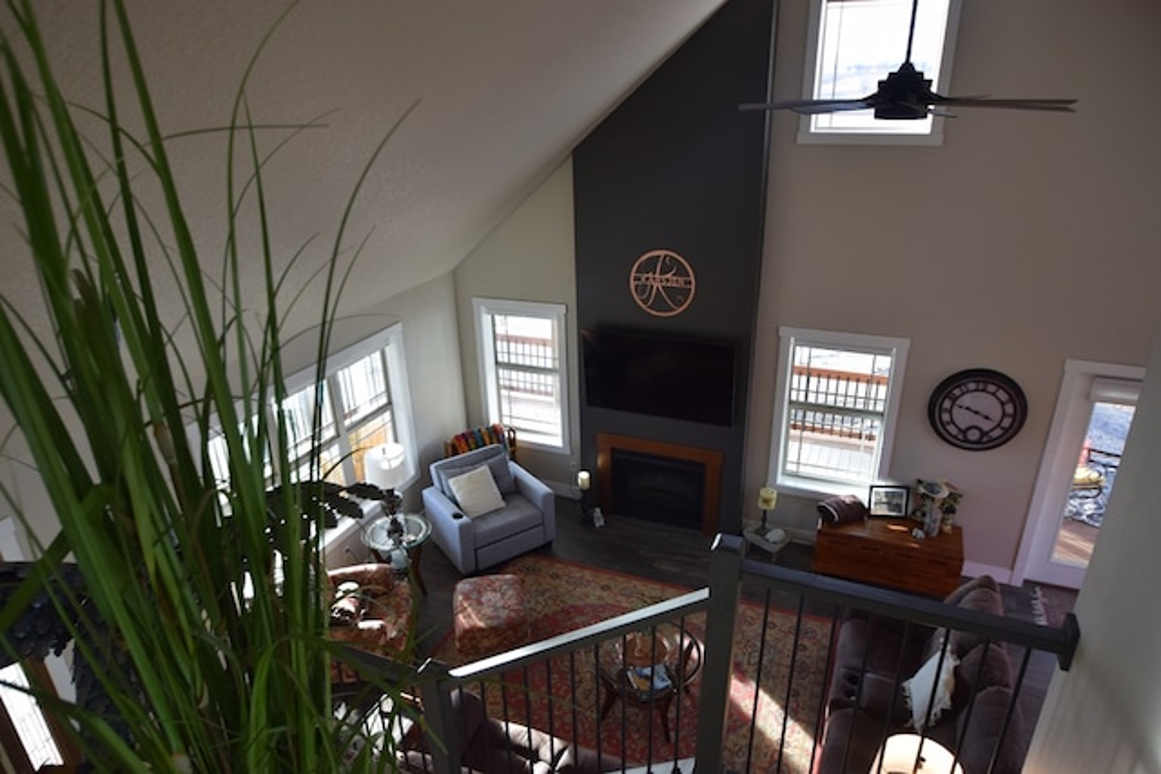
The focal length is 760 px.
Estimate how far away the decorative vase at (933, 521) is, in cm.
568.8
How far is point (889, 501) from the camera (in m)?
5.889
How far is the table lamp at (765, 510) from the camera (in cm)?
615.6
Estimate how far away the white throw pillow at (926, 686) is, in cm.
379.0
